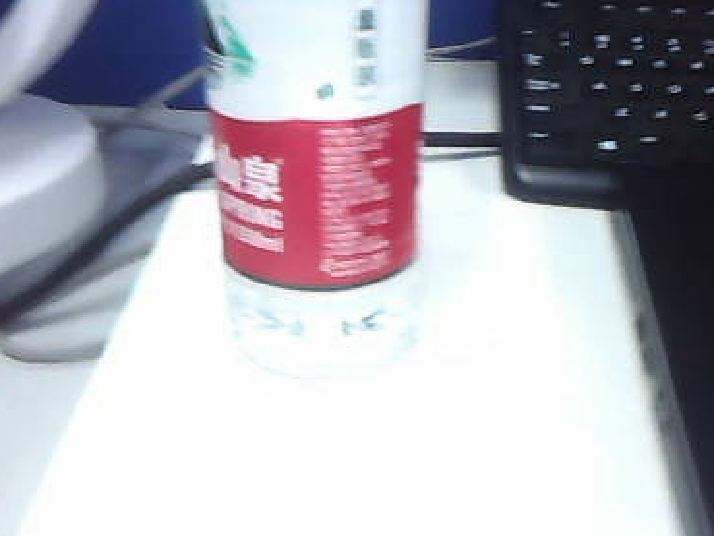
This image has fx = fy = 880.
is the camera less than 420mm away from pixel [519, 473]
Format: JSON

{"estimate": true}

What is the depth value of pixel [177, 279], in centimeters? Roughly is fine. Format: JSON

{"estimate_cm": 33}

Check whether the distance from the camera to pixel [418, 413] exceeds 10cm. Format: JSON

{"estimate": true}

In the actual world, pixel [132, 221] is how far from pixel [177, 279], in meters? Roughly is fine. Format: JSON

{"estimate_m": 0.10}

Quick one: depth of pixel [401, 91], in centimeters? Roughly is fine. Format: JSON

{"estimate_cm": 24}

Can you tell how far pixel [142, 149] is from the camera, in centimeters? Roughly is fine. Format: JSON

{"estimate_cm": 57}

